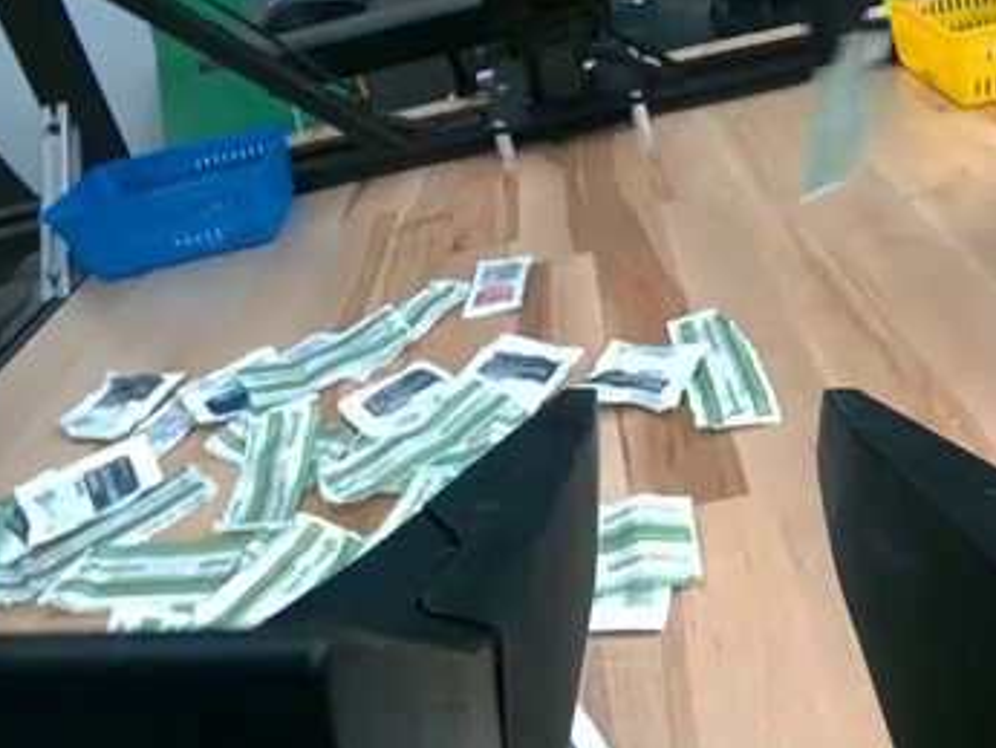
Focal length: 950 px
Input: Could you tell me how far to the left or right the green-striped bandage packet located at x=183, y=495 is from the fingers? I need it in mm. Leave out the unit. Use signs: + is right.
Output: -200
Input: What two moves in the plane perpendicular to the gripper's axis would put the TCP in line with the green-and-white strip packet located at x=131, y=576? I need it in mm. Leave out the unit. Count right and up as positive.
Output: -200, -179
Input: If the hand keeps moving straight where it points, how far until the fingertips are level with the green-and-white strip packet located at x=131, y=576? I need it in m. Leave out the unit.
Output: 0.194
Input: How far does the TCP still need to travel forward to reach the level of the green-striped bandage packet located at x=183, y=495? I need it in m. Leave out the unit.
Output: 0.240
